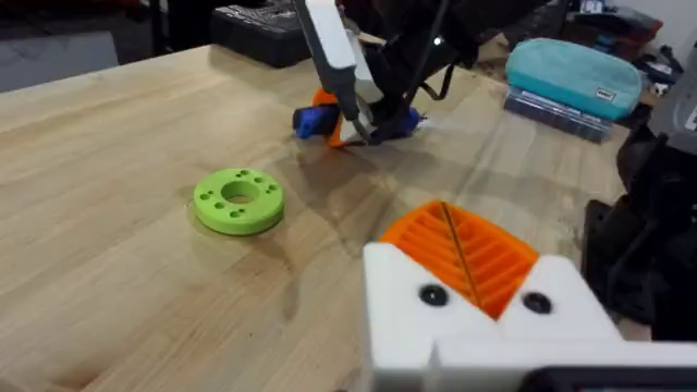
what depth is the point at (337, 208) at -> around 43.9 centimeters
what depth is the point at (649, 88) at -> around 122.4 centimeters
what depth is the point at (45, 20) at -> around 128.6 centimeters
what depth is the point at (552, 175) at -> around 59.7 centimeters
